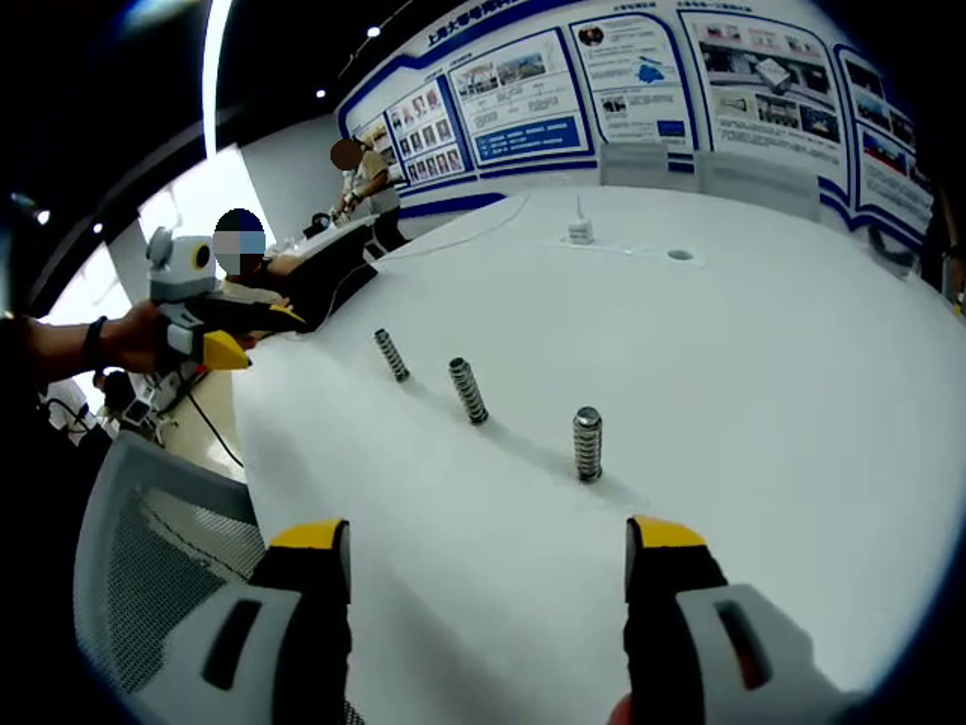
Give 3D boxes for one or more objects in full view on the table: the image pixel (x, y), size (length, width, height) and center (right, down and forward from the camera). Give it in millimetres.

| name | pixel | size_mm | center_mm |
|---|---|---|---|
| metal spring | [587, 423] | [14, 12, 59] | [60, 51, 168] |
| metal spring | [462, 375] | [15, 11, 56] | [-9, 24, 235] |

